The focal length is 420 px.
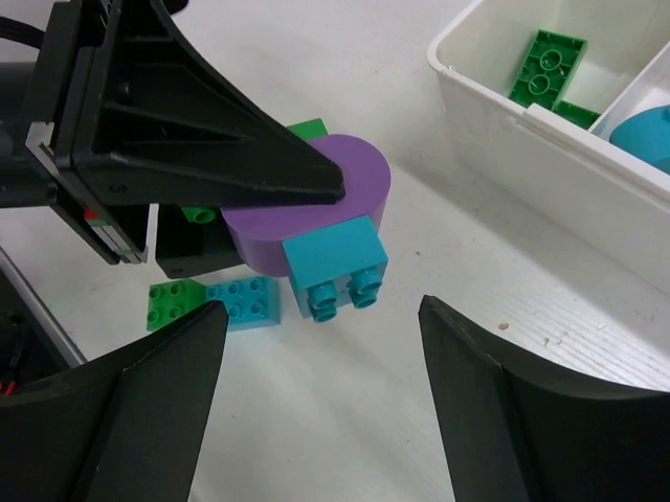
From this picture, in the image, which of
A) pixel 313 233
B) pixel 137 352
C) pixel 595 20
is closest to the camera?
pixel 137 352

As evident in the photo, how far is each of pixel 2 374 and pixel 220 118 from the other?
303 mm

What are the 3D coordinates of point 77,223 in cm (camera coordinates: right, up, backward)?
(-9.1, 1.1, -14.3)

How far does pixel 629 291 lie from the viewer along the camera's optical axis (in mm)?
237

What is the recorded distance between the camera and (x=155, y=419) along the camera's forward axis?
9.3 centimetres

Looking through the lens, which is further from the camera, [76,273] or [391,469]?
[76,273]

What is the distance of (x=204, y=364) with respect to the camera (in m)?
0.126

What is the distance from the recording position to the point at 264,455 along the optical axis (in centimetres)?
26.1

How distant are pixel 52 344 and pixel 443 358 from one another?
337mm

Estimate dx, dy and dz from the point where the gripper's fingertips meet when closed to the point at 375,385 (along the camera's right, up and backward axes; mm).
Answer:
(29, -63, -108)

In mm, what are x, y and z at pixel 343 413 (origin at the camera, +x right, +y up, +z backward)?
(4, -99, -256)

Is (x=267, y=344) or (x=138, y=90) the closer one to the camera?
(x=138, y=90)

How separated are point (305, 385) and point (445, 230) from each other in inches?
5.44

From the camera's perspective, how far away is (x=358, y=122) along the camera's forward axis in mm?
326

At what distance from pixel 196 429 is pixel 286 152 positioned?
93 mm

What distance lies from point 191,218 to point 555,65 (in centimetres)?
25.5

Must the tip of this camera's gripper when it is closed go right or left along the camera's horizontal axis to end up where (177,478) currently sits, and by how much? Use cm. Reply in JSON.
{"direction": "left", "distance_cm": 3.6}

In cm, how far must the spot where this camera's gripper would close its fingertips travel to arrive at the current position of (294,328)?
14.0

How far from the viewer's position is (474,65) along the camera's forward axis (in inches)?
9.84

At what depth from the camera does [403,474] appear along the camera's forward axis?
23.7cm

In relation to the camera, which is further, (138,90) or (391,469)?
(391,469)

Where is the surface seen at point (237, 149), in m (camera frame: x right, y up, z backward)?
(-0.035, 0.036, -0.143)

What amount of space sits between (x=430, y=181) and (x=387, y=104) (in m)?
0.079

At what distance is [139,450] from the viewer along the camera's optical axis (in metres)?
0.086

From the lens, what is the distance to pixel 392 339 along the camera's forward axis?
26.4 centimetres

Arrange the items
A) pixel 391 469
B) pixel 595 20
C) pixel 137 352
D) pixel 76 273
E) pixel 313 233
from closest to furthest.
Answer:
1. pixel 137 352
2. pixel 313 233
3. pixel 391 469
4. pixel 595 20
5. pixel 76 273

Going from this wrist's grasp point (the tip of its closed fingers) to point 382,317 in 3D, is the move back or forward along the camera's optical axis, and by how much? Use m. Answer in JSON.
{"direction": "forward", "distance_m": 0.121}
